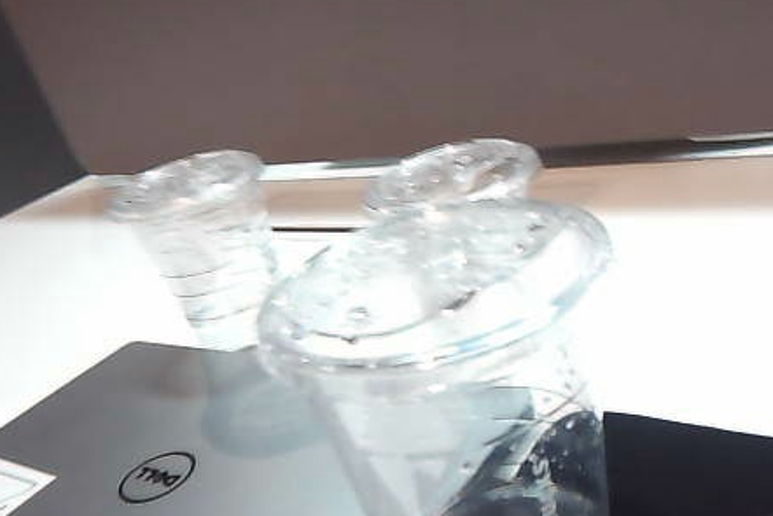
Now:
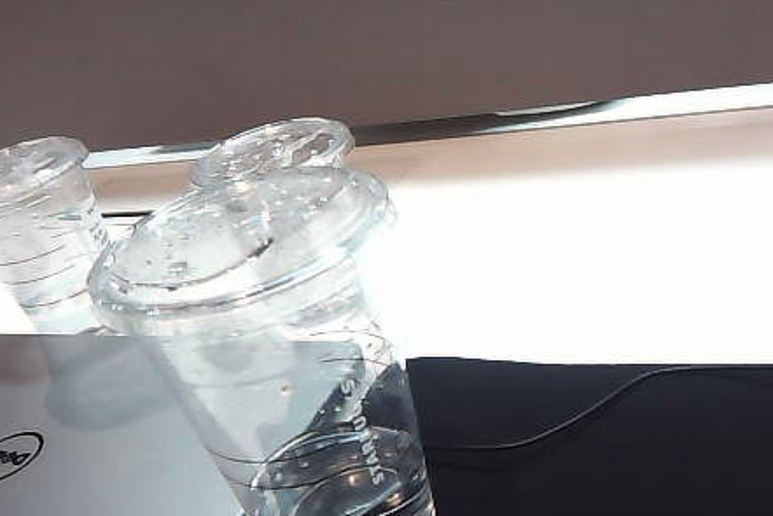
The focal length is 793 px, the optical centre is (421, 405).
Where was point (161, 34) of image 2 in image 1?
[344, 49]
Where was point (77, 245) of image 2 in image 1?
[246, 261]
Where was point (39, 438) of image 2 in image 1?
[191, 459]
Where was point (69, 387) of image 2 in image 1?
[224, 407]
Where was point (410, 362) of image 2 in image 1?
[584, 415]
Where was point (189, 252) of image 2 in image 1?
[371, 296]
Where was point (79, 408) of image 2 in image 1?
[232, 431]
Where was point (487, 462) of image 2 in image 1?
out of view
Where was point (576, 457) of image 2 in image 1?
out of view
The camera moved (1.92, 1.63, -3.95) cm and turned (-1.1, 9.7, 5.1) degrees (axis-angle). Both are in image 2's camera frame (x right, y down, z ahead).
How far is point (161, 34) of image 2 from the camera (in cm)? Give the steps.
Match in image 1: (344, 49)
Lens distortion: small
With the camera's turn undone = (344, 49) rotated by (1.1, -9.7, -5.1) degrees = (170, 32)
Parallax in x = 170 − 161 = 9 px, too small to triangulate
Depth ≈ 75.7 cm
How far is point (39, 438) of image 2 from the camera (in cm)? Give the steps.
Match in image 1: (191, 459)
Lens distortion: small
With the camera's turn undone = (191, 459) rotated by (1.1, -9.7, -5.1) degrees = (43, 475)
Parallax in y = 475 − 438 = 37 px
Pixels from centre = 475 − 405 = 70 px
Depth = (focal length × move down − pixels from centre × move ahead) / parallax = (793 × 1.63 − 70 × (-3.95)) / 37 = (1292.59 − (-276.5)) / 37 = 1569.09 / 37 = 42.4 cm
